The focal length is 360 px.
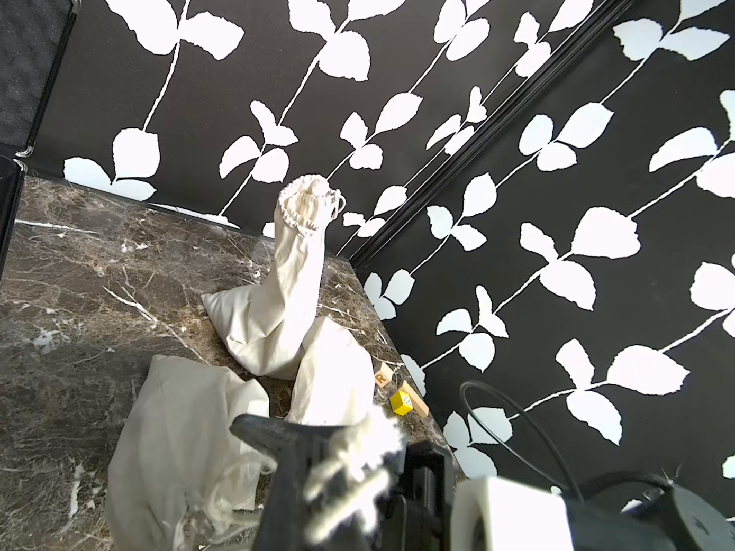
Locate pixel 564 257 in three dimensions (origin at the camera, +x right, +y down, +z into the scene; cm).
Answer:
(39.5, -3.9, 81.2)

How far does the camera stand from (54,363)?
32.2 cm

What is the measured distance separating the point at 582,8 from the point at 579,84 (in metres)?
0.14

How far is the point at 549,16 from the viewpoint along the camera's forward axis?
2.453 feet

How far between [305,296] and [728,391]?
2.283 ft

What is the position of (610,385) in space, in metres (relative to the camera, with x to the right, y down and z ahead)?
(0.437, 0.187, 0.751)

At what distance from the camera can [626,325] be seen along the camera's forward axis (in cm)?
74.8

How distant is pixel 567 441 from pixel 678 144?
0.55 meters

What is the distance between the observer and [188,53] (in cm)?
45.0

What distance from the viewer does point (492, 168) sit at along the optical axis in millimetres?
911

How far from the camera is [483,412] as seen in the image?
867 millimetres

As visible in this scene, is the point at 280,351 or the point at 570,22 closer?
the point at 280,351

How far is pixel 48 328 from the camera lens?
1.098 ft

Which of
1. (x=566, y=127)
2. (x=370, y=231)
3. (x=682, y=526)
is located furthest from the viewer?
(x=370, y=231)

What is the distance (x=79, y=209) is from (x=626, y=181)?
95.9cm

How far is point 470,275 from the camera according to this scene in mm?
914

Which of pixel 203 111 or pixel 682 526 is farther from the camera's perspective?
pixel 203 111

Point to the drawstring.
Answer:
[352, 461]
